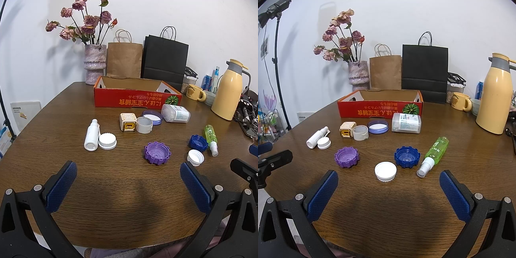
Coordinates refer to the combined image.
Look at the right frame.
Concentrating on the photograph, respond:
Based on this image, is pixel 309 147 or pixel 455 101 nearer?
pixel 309 147

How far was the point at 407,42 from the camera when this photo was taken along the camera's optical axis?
60.7cm

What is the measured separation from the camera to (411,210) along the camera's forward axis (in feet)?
0.517

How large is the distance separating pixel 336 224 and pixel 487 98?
1.833 feet

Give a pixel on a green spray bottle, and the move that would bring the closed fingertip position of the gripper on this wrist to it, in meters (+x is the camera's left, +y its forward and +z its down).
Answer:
[434,156], offset (-0.091, 0.102, 0.012)

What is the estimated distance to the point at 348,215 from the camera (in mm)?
150

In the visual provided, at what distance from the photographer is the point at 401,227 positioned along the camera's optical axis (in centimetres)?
13.3

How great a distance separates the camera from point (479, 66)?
0.541 m

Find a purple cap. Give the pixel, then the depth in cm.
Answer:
[346, 157], 25.8 cm

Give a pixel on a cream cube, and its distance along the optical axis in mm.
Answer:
(346,129), 333 mm

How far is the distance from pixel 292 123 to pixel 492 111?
1.869 meters

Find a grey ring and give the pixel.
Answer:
[360,132]

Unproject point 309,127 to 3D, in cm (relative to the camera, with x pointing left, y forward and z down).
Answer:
(31.5, 42.2, -0.8)

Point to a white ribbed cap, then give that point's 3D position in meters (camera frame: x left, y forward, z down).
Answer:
(324,143), at (0.171, 0.298, 0.037)

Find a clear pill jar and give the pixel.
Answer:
(406, 123)

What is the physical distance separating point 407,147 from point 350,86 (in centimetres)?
75.1

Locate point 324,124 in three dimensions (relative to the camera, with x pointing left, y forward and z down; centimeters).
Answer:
(24.6, 43.8, -1.9)

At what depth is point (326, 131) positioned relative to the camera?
36.0cm

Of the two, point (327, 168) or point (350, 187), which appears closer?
point (350, 187)

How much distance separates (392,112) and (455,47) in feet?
1.991

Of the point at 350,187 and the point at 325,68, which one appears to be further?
the point at 325,68

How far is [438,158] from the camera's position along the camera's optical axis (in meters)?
0.228

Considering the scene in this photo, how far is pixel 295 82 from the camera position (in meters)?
0.938
